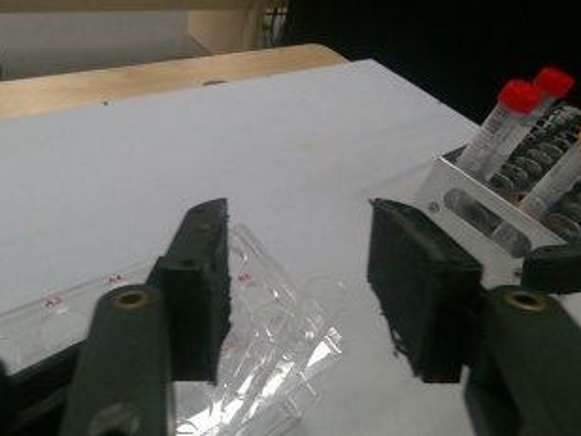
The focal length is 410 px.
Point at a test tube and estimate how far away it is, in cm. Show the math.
Location: (500, 134)
Endpoints: (473, 175), (530, 85)
Size in pixels = sqrt((530 - 473)**2 + (175 - 85)**2) = 107 px
True size ~ 6.4 cm
Distance = focal length * true size / size in pixels = 410 * 6.4 / 107 = 24.5 cm
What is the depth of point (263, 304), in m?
0.175
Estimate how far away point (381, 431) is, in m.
0.217
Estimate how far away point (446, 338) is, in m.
0.080
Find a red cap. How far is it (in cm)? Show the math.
Location: (521, 97)
Endpoints: (506, 86), (533, 108)
Size in pixels = sqrt((533 - 506)**2 + (108 - 86)**2) = 35 px
True size ~ 2.0 cm
Distance = focal length * true size / size in pixels = 410 * 2.0 / 35 = 23.4 cm
